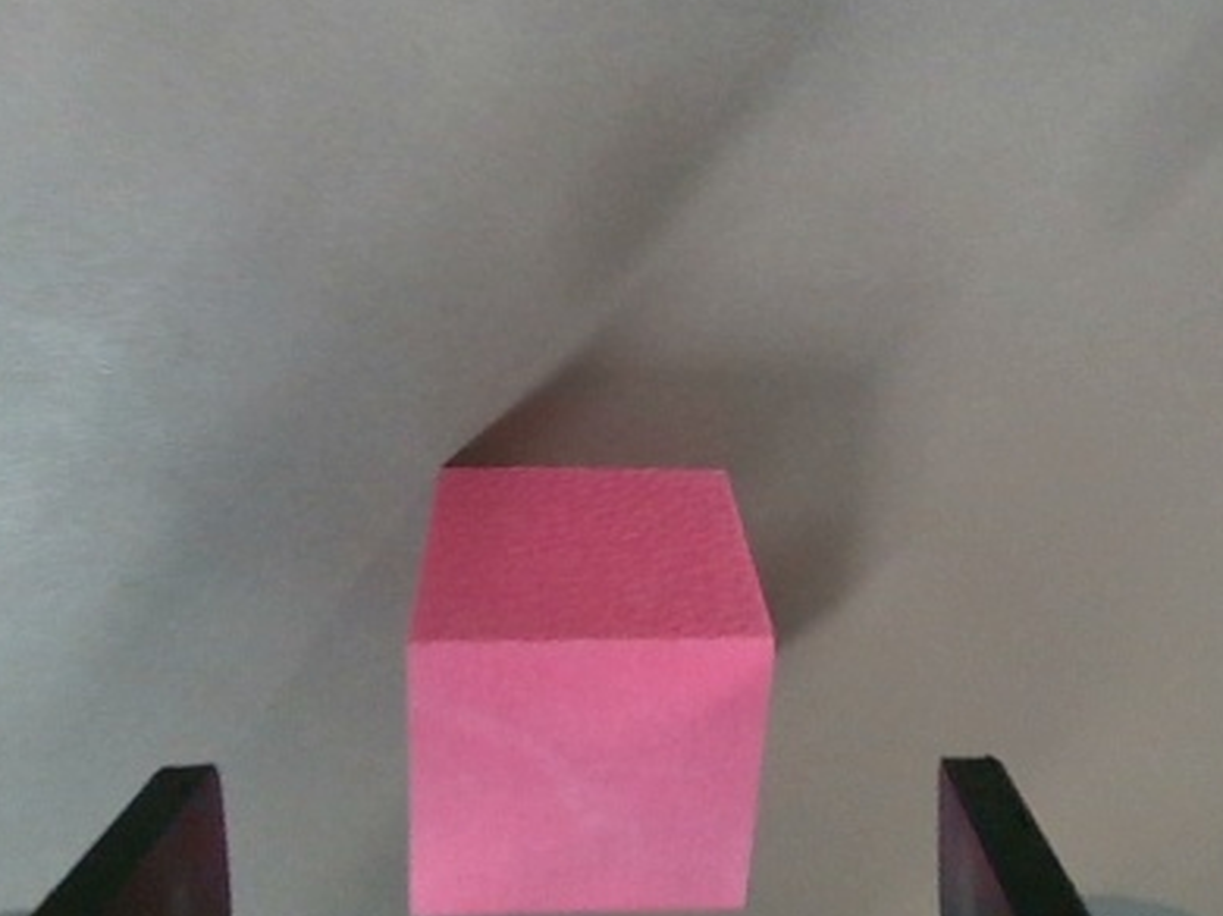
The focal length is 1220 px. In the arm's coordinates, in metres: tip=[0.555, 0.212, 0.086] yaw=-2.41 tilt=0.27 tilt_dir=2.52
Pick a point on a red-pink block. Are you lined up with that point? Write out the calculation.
Red-pink block: at (591, 654)
Going straight down, the gripper lands at: (584, 647)
Gap right in the image ≈ 0.002 m
Gap up in the image ≈ 0.001 m
Image right, in the arm's axes = (cos(yaw), sin(yaw)) = (cos(-2.41), sin(-2.41)) = (-0.744, -0.668)
Image up, in the arm's axes = (-sin(yaw), cos(yaw)) = (0.668, -0.744)
Move = gap right × image right + gap up × image up = 0.002 × (-0.744, -0.668) + 0.001 × (0.668, -0.744) = (-0.001, -0.002) m
Goal = tip + move = (0.555, 0.212) + (-0.001, -0.002) = (0.554, 0.210) m
Length of the move = √((-0.001)² + (-0.002)²) = 0.002 m
Lined up (within 0.02 m)? 0.002 < 0.02, so yes
